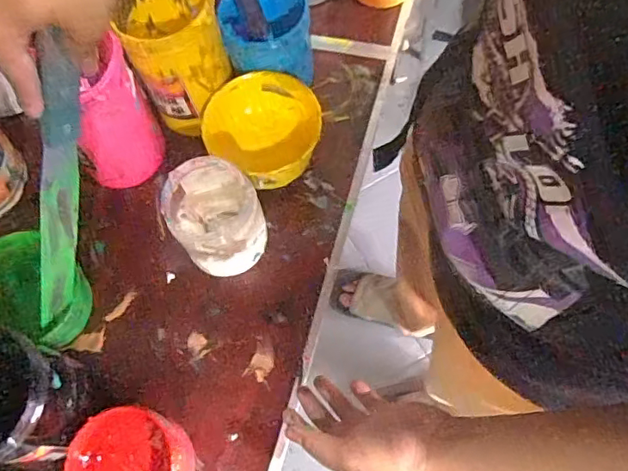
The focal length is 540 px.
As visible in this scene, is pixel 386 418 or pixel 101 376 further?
pixel 101 376

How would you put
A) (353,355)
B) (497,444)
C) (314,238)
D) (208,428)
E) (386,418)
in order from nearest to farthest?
(497,444), (386,418), (208,428), (314,238), (353,355)

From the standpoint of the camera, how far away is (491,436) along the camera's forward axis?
34.3 cm

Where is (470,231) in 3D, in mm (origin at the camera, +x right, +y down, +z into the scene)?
(97, -2, 350)

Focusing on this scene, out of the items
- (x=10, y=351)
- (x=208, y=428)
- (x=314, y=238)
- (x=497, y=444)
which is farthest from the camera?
(x=314, y=238)

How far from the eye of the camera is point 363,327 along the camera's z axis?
1.21m

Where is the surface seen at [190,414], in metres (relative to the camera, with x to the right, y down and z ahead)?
(-0.114, 0.165, 0.487)

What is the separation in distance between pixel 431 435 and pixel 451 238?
12.8 centimetres

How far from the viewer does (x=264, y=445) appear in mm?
475

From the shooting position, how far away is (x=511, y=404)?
1.653 feet

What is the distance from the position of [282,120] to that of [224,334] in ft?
0.75

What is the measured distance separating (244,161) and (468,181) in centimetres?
27.3

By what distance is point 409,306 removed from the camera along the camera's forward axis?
3.257 feet

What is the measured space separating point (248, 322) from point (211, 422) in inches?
3.86

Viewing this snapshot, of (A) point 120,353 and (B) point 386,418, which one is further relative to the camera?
(A) point 120,353

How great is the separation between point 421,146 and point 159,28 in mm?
319

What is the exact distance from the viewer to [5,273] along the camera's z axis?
520 millimetres

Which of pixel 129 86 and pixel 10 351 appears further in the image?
pixel 129 86

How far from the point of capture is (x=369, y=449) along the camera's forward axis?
0.35 meters

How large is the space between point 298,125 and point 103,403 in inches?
13.14

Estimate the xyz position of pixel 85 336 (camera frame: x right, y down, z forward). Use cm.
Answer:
(-22.5, 9.9, 51.6)

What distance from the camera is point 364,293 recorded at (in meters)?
1.17

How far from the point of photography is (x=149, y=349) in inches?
20.18
